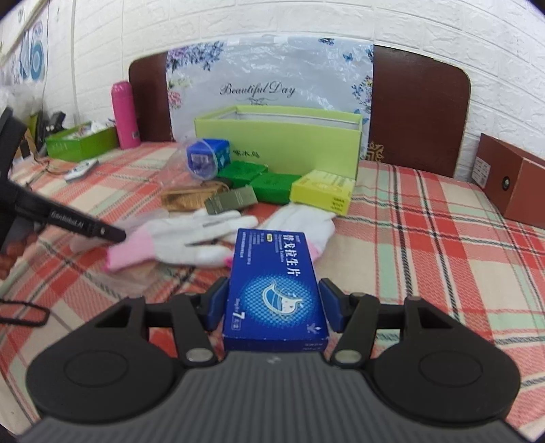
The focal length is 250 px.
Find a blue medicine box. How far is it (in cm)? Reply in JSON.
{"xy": [275, 312], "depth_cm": 10.7}
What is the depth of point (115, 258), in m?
0.216
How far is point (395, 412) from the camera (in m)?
0.035
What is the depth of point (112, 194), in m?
0.373
